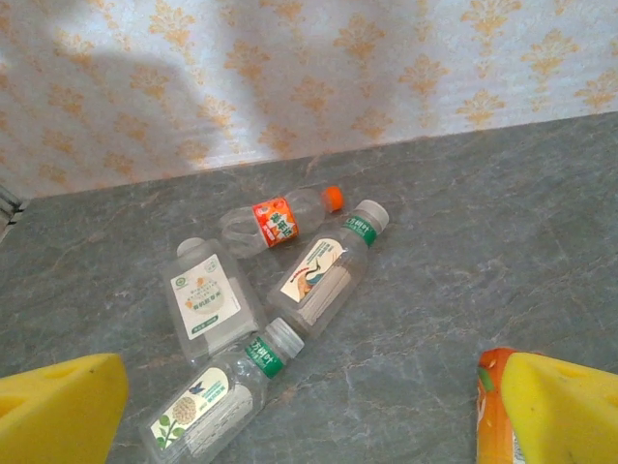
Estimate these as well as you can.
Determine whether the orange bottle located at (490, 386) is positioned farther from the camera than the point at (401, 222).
no

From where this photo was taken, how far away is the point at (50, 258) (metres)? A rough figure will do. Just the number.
0.59

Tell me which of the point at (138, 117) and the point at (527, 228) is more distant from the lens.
point at (138, 117)

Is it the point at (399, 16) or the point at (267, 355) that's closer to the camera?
point at (267, 355)

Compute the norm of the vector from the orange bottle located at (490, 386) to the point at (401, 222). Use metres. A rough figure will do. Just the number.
0.22

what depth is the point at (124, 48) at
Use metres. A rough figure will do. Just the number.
0.47

